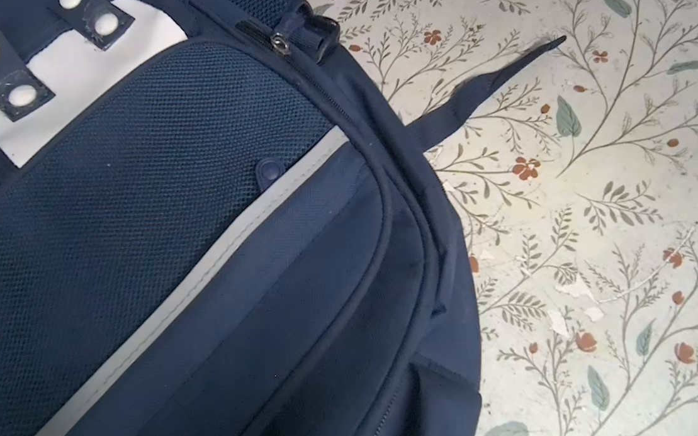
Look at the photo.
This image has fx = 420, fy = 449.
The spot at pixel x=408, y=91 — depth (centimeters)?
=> 34.4cm
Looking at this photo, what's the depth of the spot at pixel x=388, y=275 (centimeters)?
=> 19.4cm
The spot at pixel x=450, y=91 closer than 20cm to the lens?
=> no
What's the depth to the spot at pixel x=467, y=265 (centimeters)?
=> 24.8cm
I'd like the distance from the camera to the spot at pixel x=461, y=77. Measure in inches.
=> 13.7in
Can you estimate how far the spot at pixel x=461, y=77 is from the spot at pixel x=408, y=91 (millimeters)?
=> 43mm
